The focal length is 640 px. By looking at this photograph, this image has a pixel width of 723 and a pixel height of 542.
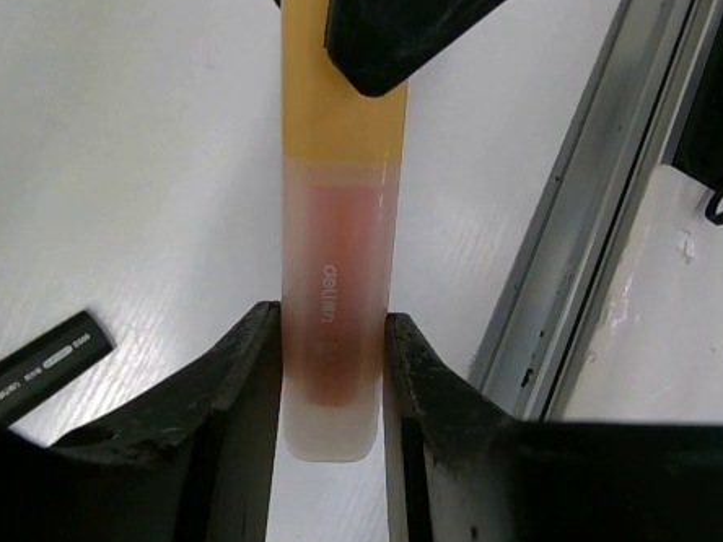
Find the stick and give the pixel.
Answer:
[334, 262]

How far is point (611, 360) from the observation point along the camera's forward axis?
0.371 metres

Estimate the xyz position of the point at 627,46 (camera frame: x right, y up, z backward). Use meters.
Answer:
(0.166, 0.140, -0.393)

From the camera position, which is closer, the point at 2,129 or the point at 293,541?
the point at 2,129

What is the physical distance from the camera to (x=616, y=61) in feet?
1.280

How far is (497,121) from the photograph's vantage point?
364 millimetres

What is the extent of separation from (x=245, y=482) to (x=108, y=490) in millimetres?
54

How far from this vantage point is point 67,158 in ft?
1.000

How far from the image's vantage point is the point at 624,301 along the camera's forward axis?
1.229 feet

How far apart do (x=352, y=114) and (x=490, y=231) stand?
0.847ft

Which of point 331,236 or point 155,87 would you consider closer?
point 331,236

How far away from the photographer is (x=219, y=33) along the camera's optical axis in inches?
12.81

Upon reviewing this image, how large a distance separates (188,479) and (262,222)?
0.873 feet

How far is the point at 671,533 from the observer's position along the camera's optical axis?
3.1 cm

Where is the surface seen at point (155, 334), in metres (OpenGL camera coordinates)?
(-0.100, -0.031, -0.312)

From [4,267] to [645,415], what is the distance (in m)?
0.353

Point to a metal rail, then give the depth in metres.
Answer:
(604,165), 0.385 metres

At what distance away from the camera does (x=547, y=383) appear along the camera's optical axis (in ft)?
1.217

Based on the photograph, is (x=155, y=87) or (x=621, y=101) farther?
(x=621, y=101)
